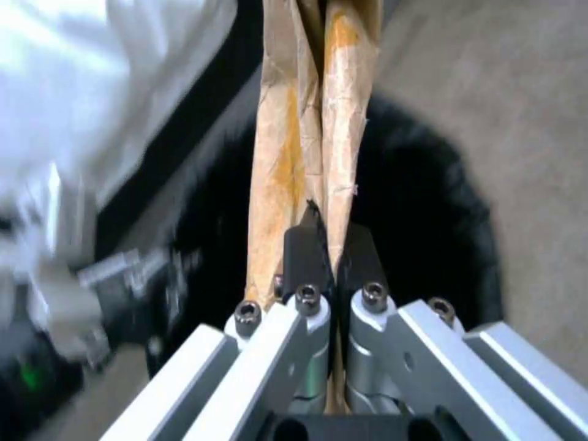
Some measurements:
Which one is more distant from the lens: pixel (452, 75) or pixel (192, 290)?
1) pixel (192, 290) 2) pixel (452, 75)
2)
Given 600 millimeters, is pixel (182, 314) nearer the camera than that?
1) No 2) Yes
2)
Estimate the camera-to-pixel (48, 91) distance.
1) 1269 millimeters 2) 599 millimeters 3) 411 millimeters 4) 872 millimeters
3)
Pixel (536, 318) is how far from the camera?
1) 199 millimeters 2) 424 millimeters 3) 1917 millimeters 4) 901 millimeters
2)
